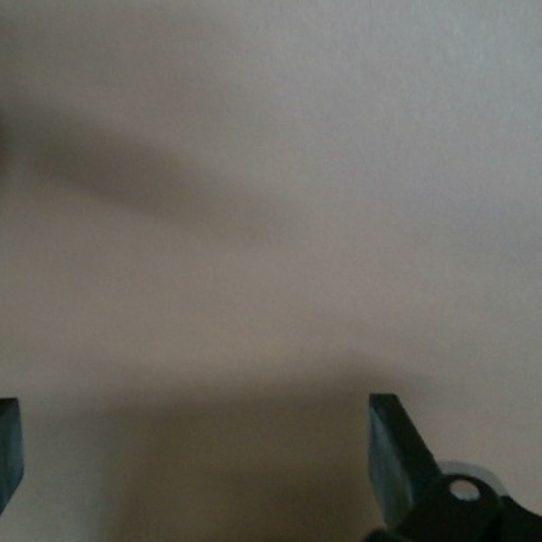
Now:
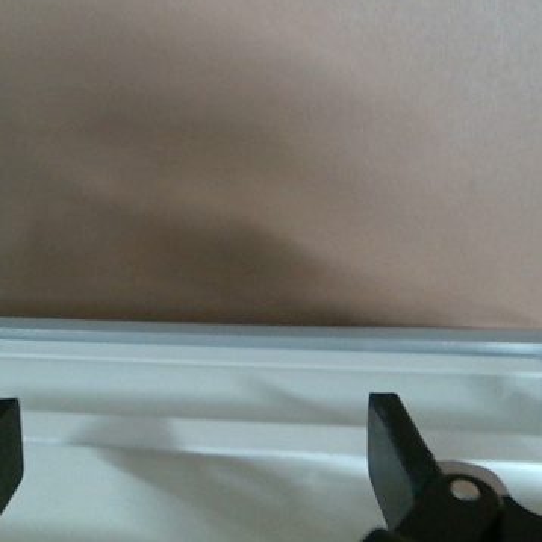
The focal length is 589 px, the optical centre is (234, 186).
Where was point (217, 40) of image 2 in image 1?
[277, 458]
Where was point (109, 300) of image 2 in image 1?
out of view
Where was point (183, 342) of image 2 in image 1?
out of view
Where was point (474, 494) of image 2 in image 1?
on the gripper
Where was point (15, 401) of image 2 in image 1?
on the gripper
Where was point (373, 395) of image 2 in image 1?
on the gripper
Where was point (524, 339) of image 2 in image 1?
out of view
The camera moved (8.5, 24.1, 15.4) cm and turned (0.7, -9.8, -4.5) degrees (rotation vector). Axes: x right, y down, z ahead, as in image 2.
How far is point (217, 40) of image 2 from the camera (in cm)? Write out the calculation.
In image 1: (277, 458)
Lens distortion: small
With the camera's turn undone = (277, 458) rotated by (-0.7, 9.8, 4.5) degrees = (358, 480)
Parallax in y = 480 - 40 = 440 px
Pixels from centre = 480 - 186 = 294 px
Depth = (focal length * move down - pixels from centre * move ahead) / parallax = (589 * 24.1 - 294 * 15.4) / 440 = (14194.9 - 4527.6) / 440 = 9667.3 / 440 = 22.0 cm
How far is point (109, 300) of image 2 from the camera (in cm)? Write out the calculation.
In image 1: out of view, so can't triangulate
Estimated depth: about 25.9 cm
